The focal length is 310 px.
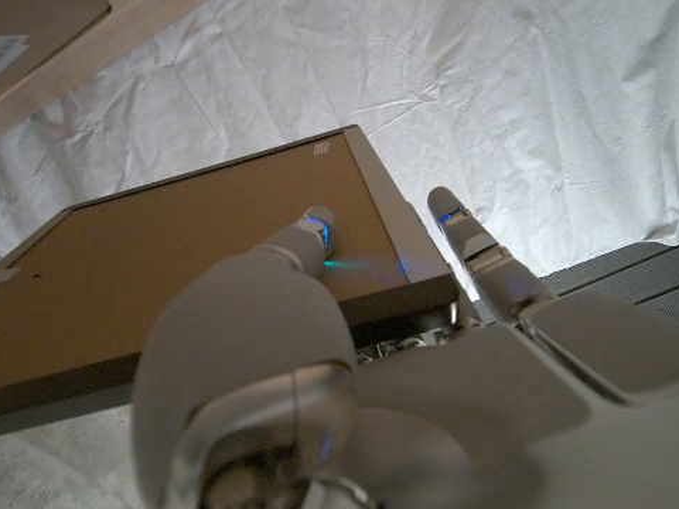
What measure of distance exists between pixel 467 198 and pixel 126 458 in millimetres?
1248

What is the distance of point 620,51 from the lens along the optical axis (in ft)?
2.179

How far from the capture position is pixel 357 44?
0.620m

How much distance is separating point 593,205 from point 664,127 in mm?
183

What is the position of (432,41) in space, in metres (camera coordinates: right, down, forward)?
(0.175, -0.373, 0.627)

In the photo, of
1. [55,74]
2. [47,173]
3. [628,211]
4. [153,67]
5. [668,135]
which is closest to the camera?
[55,74]

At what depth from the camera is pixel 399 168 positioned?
2.363 feet

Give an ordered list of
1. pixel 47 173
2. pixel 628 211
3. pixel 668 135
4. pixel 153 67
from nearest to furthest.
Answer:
1. pixel 153 67
2. pixel 47 173
3. pixel 668 135
4. pixel 628 211

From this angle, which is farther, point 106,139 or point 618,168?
point 618,168

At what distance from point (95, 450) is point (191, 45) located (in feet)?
3.448

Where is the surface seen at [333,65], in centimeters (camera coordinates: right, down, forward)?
(-1.4, -33.8, 63.1)

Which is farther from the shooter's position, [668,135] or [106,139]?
[668,135]

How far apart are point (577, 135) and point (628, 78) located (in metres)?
0.121

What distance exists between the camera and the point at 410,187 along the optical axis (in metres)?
0.737

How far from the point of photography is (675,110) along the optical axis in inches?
28.12

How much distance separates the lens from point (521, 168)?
73.4 cm

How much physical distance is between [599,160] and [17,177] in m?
1.292

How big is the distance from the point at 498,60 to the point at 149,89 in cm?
68.8

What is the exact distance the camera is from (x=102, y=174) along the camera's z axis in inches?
25.97

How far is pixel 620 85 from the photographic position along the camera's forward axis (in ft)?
2.262

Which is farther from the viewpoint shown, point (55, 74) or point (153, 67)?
point (153, 67)

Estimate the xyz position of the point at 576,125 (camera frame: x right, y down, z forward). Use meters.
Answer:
(0.507, -0.253, 0.711)

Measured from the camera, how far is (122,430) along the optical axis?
98.9 cm
